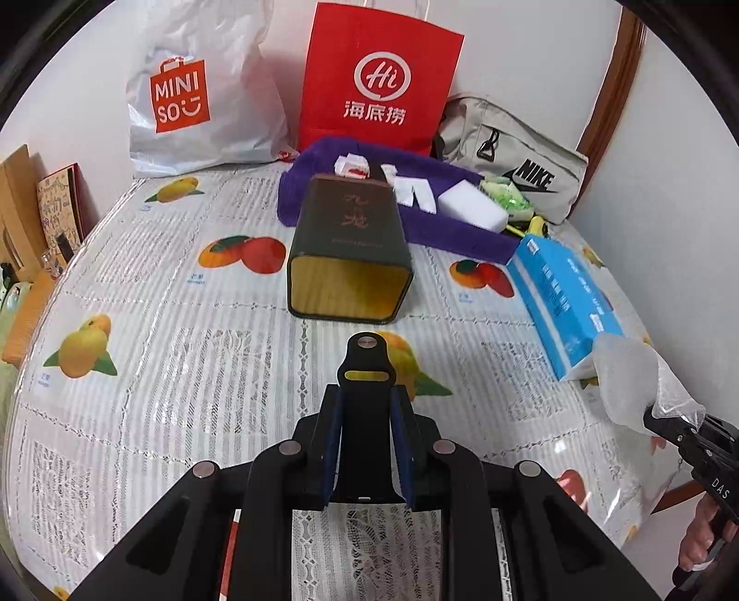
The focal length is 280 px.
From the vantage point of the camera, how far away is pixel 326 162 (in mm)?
331

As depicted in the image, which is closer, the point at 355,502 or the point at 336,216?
the point at 355,502

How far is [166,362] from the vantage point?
0.161 m

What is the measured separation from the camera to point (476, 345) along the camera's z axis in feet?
0.743

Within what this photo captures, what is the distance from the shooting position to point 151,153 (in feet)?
0.873

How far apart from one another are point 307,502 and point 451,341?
0.182 m

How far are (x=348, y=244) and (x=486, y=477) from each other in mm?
148

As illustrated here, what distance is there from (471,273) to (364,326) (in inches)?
5.74

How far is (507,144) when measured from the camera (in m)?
0.379

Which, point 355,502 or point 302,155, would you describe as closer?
point 355,502

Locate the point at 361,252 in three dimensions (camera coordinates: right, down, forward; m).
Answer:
(-0.002, -0.042, 0.171)

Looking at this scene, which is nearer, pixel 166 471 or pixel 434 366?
pixel 166 471

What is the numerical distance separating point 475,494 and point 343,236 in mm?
160

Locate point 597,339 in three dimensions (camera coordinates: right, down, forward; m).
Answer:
(0.188, 0.014, 0.172)

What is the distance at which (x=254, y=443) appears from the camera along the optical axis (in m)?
0.146

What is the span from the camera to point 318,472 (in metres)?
0.072

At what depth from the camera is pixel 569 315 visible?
21.0 cm
